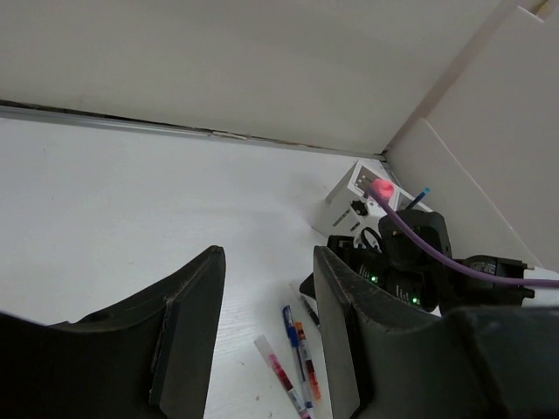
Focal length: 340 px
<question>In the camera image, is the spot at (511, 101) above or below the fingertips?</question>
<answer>Above.</answer>
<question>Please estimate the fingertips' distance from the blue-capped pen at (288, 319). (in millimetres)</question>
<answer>~404 millimetres.</answer>
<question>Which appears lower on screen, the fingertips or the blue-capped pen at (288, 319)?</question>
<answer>The blue-capped pen at (288, 319).</answer>
